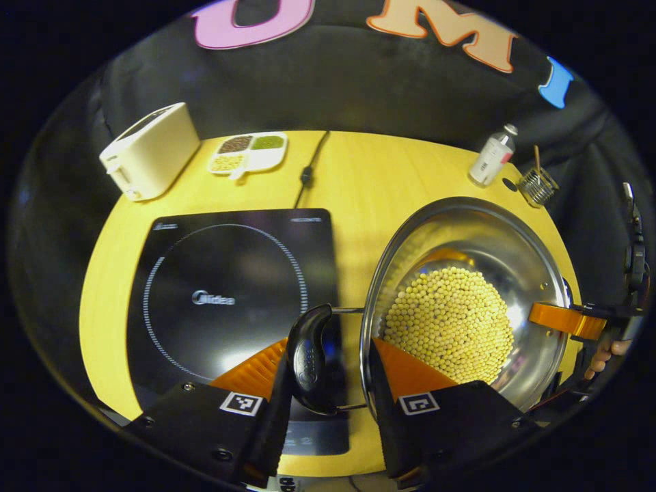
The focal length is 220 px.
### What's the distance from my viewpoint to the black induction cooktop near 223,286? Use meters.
Approximately 0.205 m.

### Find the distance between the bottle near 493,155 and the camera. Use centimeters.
Approximately 30.4 cm.

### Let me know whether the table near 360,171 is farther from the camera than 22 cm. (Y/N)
Y.

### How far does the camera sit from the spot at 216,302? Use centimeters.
Approximately 19.5 cm.

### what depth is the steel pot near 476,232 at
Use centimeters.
Approximately 18.4 cm.

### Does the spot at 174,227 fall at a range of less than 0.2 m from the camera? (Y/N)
N.

